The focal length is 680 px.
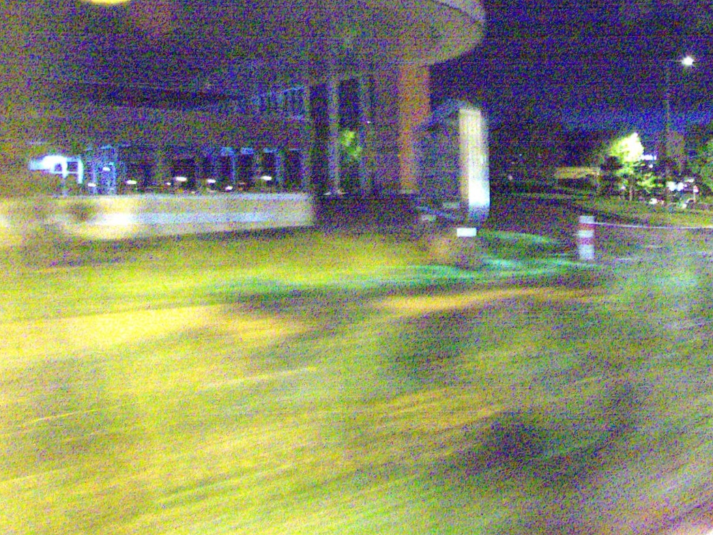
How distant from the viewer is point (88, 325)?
277 inches

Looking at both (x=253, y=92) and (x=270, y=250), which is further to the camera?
(x=253, y=92)

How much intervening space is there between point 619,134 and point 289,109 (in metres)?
35.0

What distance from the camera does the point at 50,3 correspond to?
2716 millimetres

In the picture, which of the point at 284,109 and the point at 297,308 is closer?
the point at 297,308

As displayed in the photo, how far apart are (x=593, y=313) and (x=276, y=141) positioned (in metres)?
56.7

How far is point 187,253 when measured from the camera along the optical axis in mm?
12013

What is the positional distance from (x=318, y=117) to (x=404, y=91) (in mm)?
20344

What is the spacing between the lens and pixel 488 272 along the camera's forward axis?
1148cm

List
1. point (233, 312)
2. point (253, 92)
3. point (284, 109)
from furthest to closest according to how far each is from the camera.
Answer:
1. point (284, 109)
2. point (253, 92)
3. point (233, 312)

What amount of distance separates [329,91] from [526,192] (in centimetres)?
2574

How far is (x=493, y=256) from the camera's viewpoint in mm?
13071

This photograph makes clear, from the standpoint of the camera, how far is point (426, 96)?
5323 centimetres

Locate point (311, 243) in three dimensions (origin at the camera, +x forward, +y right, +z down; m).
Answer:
(13.70, -0.86, -0.48)

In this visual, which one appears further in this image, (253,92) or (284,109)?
(284,109)

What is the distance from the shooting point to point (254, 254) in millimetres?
12063

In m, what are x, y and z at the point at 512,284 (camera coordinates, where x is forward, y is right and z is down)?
(10.35, 2.43, 0.26)

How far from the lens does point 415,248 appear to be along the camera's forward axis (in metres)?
14.2

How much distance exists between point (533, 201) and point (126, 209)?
24072mm

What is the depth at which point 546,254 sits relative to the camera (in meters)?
13.9

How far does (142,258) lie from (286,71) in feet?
157

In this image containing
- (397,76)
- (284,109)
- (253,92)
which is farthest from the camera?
(284,109)

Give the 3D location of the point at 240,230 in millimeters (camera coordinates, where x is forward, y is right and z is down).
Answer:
(15702, -2580, -828)
